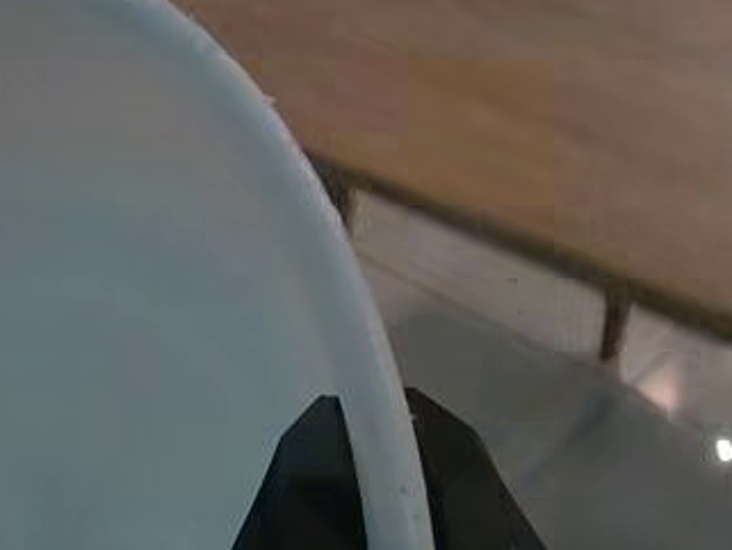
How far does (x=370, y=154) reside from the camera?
29.2cm

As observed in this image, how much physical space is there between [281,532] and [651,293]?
0.567ft

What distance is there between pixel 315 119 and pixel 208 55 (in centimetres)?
23.2

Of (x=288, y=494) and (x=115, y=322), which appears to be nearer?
(x=288, y=494)

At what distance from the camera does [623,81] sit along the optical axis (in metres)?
0.31

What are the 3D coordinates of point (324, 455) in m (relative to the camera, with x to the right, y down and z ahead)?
(-0.004, 0.015, 0.080)

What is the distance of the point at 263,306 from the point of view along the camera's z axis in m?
0.10

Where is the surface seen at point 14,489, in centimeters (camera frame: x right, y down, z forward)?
(-5.0, 3.1, 12.8)

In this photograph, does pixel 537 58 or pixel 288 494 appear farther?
pixel 537 58

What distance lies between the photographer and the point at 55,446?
12.5cm

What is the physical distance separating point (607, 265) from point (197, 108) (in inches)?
6.48

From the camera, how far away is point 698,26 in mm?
334

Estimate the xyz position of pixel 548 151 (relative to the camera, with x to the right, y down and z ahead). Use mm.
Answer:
(52, -36, 281)

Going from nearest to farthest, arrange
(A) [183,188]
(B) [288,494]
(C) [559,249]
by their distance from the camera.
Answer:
(B) [288,494] < (A) [183,188] < (C) [559,249]

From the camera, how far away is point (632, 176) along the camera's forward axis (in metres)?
0.27

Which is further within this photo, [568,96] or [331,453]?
[568,96]

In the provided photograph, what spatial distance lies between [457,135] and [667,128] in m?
0.06

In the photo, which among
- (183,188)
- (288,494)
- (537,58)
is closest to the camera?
(288,494)

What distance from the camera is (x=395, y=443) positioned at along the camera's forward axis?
2.88 inches

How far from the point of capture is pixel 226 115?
0.08m

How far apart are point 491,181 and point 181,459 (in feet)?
0.58

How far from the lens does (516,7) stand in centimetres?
36.6
